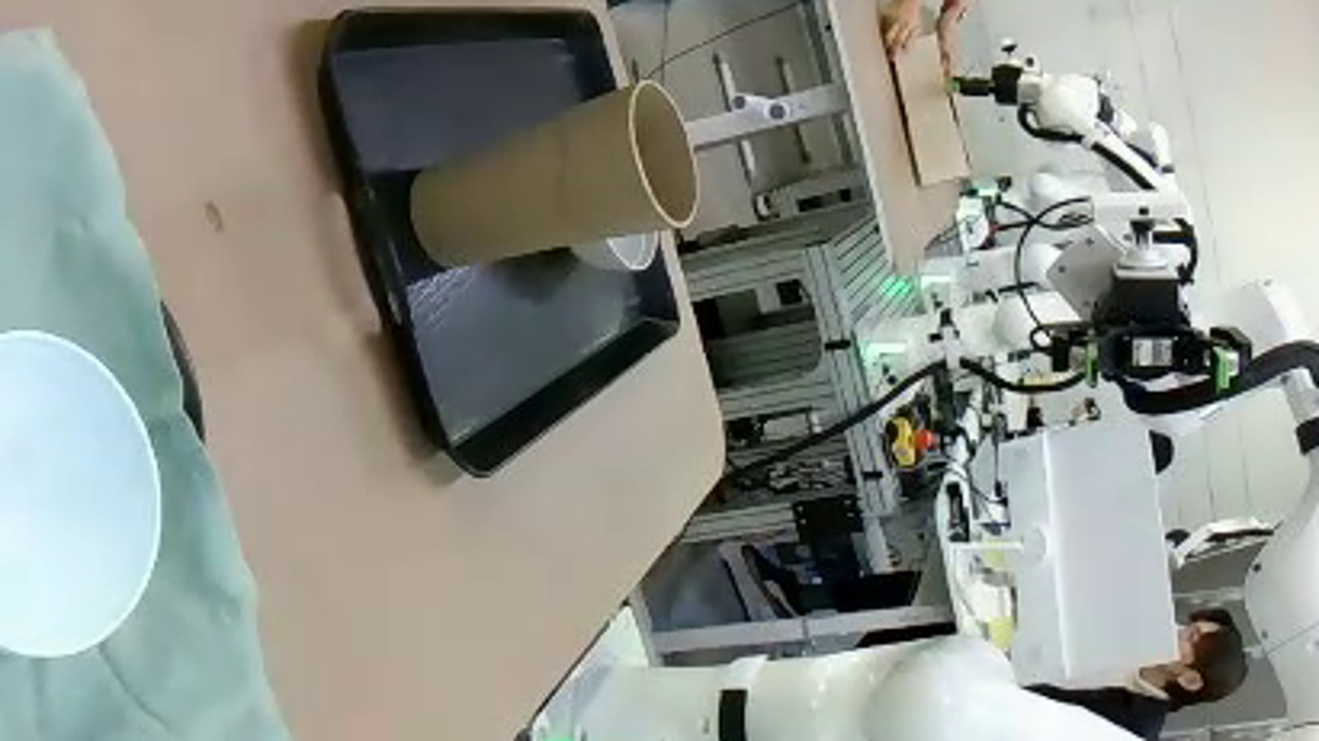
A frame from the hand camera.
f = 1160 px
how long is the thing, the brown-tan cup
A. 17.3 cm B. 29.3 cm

A.

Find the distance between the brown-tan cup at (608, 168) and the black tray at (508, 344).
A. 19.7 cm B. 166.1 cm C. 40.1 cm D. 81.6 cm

A.

